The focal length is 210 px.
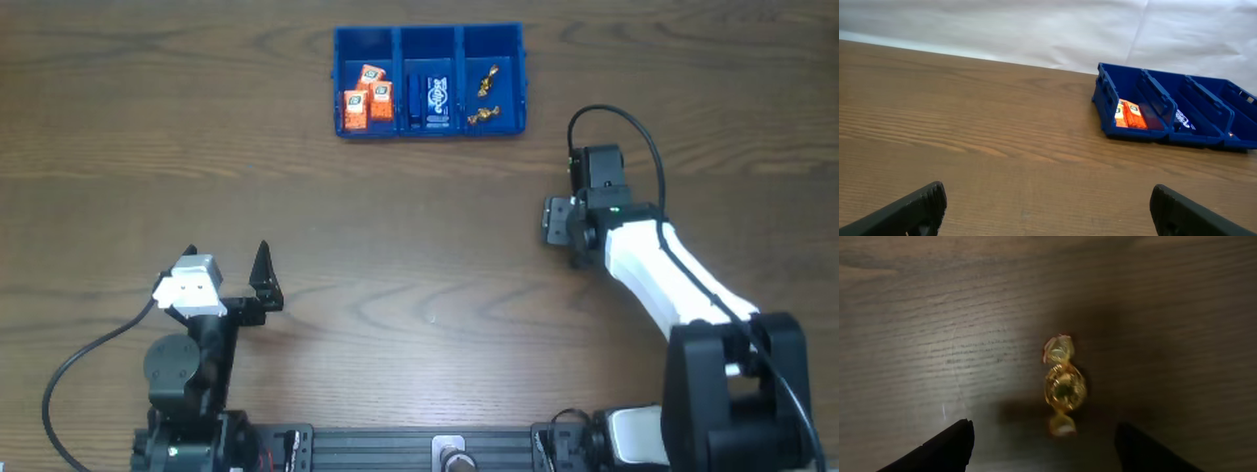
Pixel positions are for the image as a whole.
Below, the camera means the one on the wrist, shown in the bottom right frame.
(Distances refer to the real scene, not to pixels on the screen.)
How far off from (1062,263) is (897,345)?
106 millimetres

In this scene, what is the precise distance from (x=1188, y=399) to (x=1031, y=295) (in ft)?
0.370

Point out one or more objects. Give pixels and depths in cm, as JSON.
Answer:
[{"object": "bench", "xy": [937, 315], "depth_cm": 12.2}]

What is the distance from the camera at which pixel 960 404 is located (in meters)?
0.124

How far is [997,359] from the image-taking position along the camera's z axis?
4.88 inches

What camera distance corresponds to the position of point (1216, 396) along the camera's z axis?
129 mm

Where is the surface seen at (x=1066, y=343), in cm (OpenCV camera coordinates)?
(1.1, -0.7, 12.1)

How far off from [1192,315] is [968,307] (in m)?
0.133

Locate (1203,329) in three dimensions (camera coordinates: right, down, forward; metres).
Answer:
(0.095, -0.016, 0.128)

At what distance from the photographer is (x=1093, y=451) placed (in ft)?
0.418

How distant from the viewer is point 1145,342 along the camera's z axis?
12.7 centimetres

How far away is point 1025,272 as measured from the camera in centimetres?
12.3

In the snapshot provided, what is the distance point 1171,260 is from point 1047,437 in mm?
127

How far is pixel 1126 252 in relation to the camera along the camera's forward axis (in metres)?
0.125

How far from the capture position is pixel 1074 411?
126mm
